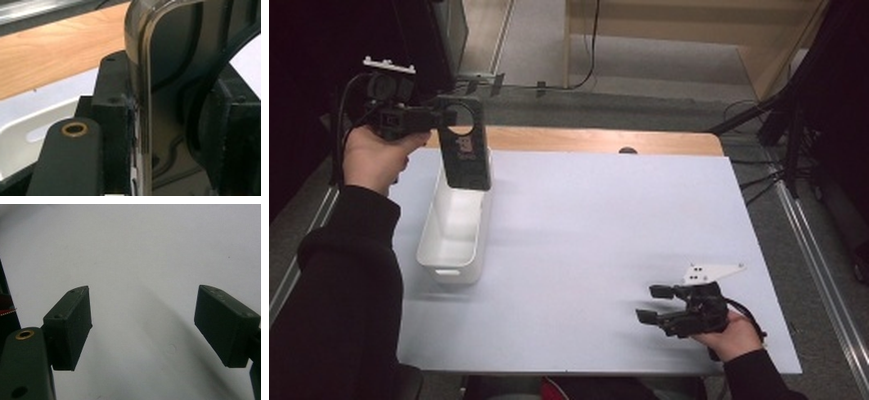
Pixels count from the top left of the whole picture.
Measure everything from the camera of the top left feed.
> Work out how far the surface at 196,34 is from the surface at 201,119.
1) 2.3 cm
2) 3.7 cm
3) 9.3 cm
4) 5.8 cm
1
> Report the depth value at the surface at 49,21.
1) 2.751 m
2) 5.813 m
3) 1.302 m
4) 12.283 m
3
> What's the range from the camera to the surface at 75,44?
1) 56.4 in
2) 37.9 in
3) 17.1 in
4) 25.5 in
3
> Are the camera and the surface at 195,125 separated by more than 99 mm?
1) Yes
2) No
2
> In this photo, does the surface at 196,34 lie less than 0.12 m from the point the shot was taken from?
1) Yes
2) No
1
